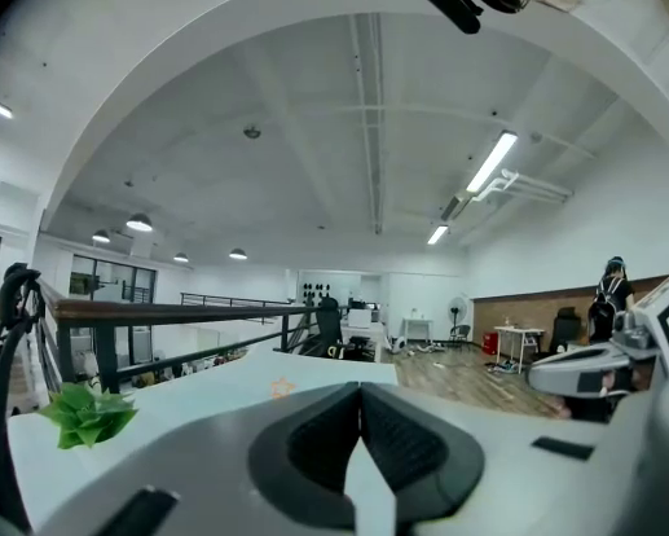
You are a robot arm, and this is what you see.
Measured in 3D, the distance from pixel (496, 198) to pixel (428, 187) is 4.1 feet.
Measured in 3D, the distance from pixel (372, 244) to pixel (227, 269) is 14.2 feet.
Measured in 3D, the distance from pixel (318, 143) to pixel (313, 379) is 10.4 feet.
